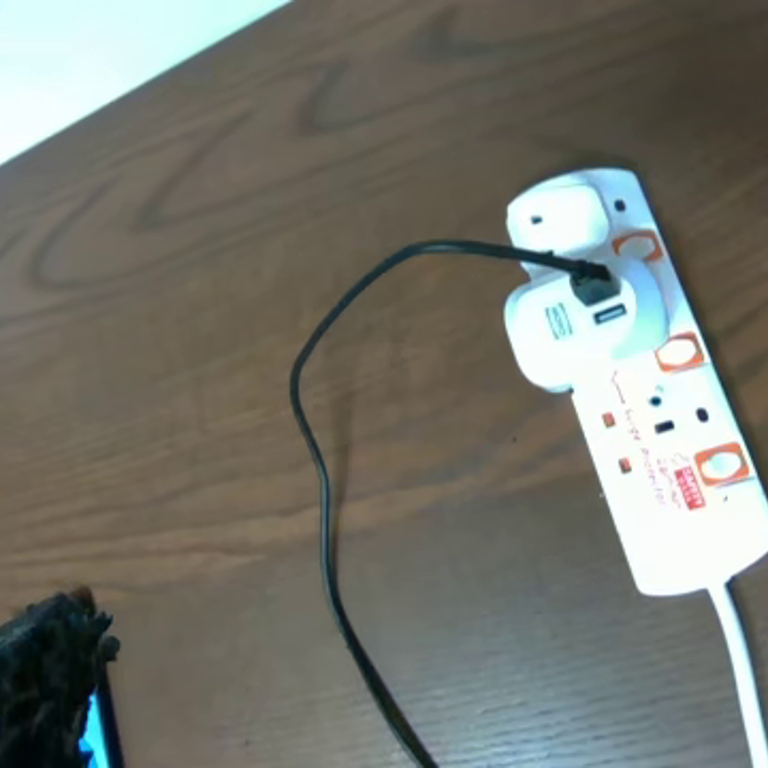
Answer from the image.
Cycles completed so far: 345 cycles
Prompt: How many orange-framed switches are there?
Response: Three switches

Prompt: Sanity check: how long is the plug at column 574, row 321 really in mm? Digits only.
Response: 68

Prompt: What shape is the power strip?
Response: Long with rounded corners

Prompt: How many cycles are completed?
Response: 345 cycles have been completed so far.

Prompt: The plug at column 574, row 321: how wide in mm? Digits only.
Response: 44

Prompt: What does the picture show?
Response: A white power strip lies on a brown wood-grain surface with a white adapter and a black cable plugged in, and a dark object sits at the lower left.

